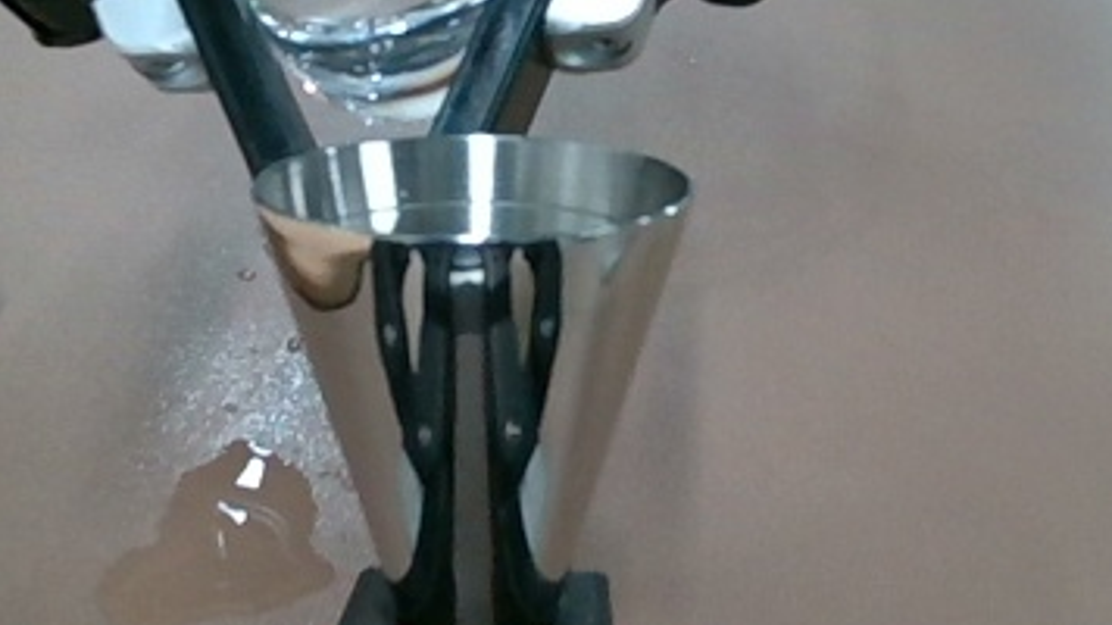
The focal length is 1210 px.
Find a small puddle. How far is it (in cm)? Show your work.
Location: (223, 532)
Edges: (111, 567), (318, 507)
Size in pixels = √((318 - 111)² + (567 - 507)²) = 216 px
True size ≈ 4.2 cm
Distance from the camera = focal length × true size / size in pixels = 1210 × 4.2 / 216 = 23.5 cm
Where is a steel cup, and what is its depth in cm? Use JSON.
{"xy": [576, 310], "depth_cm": 11.5}
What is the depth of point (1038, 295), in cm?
40.9
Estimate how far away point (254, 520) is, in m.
0.246
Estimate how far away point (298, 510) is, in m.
0.252
